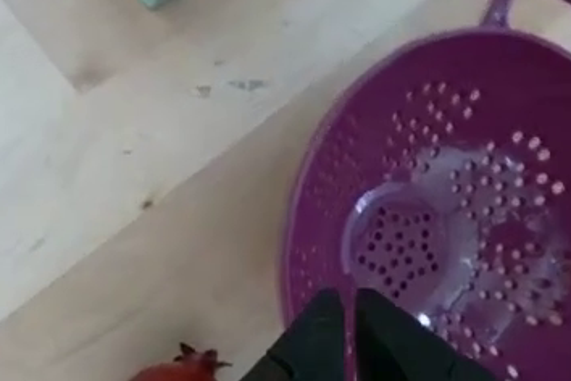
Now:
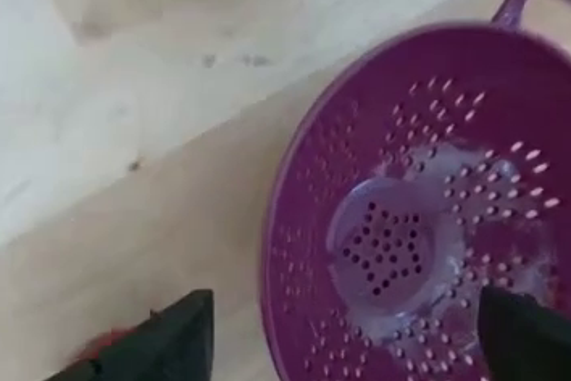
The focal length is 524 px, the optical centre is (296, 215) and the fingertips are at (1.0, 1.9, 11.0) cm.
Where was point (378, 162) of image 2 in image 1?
[382, 169]
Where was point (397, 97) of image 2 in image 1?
[395, 105]
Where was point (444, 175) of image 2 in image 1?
[448, 171]
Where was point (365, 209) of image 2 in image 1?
[375, 215]
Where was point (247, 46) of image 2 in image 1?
[240, 71]
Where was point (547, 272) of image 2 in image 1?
[561, 256]
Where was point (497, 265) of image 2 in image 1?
[511, 253]
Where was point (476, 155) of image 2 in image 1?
[479, 151]
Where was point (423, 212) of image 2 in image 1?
[433, 211]
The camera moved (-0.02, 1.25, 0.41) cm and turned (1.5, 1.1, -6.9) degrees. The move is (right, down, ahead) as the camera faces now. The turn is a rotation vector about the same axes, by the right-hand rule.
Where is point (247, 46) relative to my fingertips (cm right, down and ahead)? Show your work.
In image 1: (240, 71)
Lens distortion: small
Without the rotation = (240, 71) rotated by (-1.5, -1.1, 6.9) degrees = (247, 79)
Disparity in y = 79 − 46 = 33 px
Pixels from centre = 79 − 215 = -136 px
Depth = (focal length × move down − pixels from centre × move ahead) / disparity = (524 × 1.25 − (-136) × 0.41) / 33 = (655 − (-55.76)) / 33 = 710.76 / 33 = 21.5 cm
Right of the camera = (x − centre x) × depth / focal length = (247 − 296) × 21.5 / 524 = -2.0 cm
Down from the camera = (y − centre y) × depth / focal length = (46 − 215) × 21.5 / 524 = -6.9 cm
From the fingertips = (right, down, depth) − fingertips = (-2.0, -6.9, 21.5) − (1.0, 1.9, 11.0) = (-3.0, -8.8, 10.5) cm
Would the fingertips close on that exact spot? no
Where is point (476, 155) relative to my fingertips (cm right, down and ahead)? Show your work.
In image 1: (479, 151)
Lens distortion: small
Without the rotation = (479, 151) rotated by (-1.5, -1.1, 6.9) degrees = (473, 187)
Disparity in y = 187 − 155 = 32 px
Pixels from centre = 187 − 215 = -28 px
Depth = (focal length × move down − pixels from centre × move ahead) / disparity = (524 × 1.25 − (-28) × 0.41) / 32 = (655 − (-11.48)) / 32 = 666.48 / 32 = 20.8 cm
Right of the camera = (x − centre x) × depth / focal length = (476 − 296) × 20.8 / 524 = 7.1 cm
Down from the camera = (y − centre y) × depth / focal length = (155 − 215) × 20.8 / 524 = -2.4 cm
From the fingertips = (right, down, depth) − fingertips = (7.1, -2.4, 20.8) − (1.0, 1.9, 11.0) = (6.1, -4.3, 9.8) cm
Would the fingertips close on that exact spot? no
